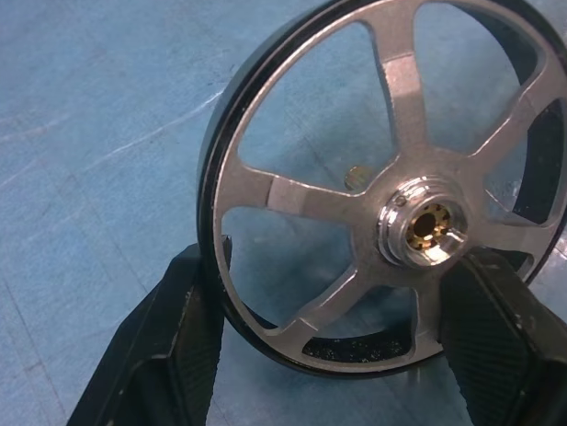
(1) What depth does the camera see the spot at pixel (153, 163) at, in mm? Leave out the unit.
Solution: 131
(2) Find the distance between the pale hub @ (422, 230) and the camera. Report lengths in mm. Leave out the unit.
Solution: 79
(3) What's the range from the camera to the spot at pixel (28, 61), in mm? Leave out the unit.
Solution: 156
